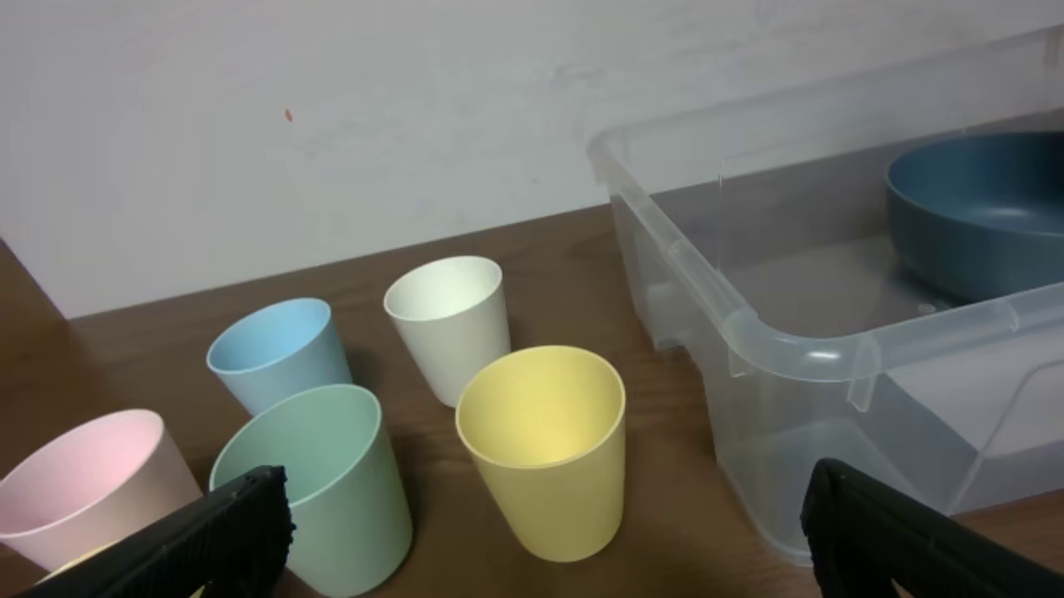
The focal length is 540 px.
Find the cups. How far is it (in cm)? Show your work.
Location: (541, 524)
Edges: (541, 346), (541, 558)
Span in the image = 558 - 346 = 212 px
Real span ~ 10.1 cm
Distance from the camera = focal length * real span / span in the image = 540 * 10.1 / 212 = 25.7 cm
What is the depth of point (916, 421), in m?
0.185
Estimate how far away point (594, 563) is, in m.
0.254
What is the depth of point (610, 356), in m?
0.383
